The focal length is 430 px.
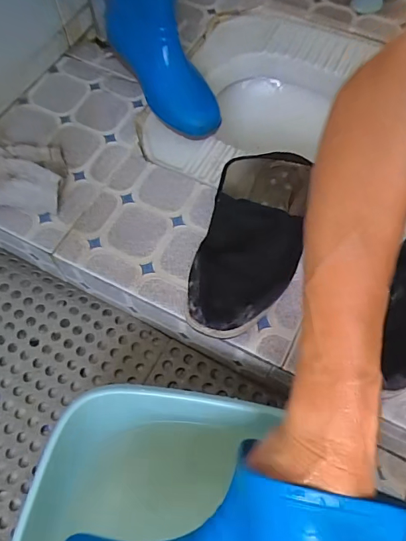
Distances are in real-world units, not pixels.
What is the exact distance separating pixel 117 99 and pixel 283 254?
399 millimetres

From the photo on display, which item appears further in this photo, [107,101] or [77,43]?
[77,43]

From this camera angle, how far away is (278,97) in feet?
2.570

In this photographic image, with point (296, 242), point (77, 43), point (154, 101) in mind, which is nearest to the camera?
point (296, 242)

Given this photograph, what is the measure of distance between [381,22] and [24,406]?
0.821m

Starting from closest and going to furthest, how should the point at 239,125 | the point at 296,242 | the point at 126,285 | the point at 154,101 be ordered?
the point at 296,242 → the point at 126,285 → the point at 154,101 → the point at 239,125

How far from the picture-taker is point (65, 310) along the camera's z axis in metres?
0.589

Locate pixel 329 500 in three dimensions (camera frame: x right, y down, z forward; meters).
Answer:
(0.077, 0.141, 0.262)

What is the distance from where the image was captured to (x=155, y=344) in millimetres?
577

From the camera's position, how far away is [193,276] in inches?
18.89

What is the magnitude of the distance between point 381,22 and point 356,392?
2.360ft

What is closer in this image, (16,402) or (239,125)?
(16,402)

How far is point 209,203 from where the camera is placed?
55.4 cm

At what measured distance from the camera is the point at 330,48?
2.264ft

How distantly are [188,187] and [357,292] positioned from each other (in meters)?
0.355

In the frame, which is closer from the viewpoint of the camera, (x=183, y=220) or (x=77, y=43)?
(x=183, y=220)

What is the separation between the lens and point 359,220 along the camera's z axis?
265 mm

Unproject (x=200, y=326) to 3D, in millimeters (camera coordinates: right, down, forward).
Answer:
(-3, 59, 451)

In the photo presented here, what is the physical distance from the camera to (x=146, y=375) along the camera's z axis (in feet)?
1.827

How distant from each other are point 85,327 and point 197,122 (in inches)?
12.88

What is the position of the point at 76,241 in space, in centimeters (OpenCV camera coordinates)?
(-16.0, -3.6, 54.0)

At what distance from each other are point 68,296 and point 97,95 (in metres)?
0.324

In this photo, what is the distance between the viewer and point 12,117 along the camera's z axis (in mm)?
658
